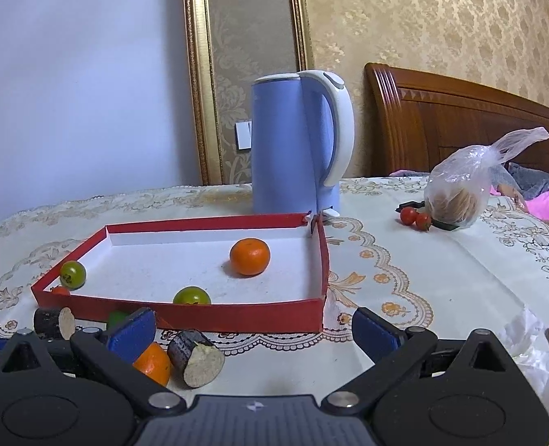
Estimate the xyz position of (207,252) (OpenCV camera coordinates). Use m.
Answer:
(-0.087, 0.038, 0.386)

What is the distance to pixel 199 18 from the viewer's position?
791 millimetres

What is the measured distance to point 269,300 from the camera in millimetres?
287

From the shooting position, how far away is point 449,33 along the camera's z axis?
3.439 ft

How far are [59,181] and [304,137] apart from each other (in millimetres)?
988

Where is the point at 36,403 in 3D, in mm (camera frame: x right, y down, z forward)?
(-49, 37, 40)

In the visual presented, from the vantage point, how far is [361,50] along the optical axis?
3.294 feet

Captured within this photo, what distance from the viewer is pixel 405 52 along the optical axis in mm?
1040

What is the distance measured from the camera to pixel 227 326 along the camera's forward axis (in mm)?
241

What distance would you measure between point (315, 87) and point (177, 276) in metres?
0.307

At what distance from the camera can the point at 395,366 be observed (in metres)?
0.068

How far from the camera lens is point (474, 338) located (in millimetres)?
74

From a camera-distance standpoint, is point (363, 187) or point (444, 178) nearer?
point (444, 178)

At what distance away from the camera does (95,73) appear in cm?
85.6

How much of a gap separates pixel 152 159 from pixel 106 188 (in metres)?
0.208

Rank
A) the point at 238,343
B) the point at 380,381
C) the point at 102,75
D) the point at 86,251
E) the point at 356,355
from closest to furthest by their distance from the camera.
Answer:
the point at 380,381 < the point at 356,355 < the point at 238,343 < the point at 86,251 < the point at 102,75

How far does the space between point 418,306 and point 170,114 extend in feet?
3.213

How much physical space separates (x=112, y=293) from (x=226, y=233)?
172 millimetres

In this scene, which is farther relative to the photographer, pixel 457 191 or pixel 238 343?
pixel 457 191

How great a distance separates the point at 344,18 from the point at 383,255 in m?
1.023

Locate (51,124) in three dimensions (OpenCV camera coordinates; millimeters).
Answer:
(-813, -381, 866)

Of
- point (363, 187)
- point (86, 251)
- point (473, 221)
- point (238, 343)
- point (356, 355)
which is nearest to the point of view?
point (356, 355)

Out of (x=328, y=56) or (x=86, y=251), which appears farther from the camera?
(x=328, y=56)
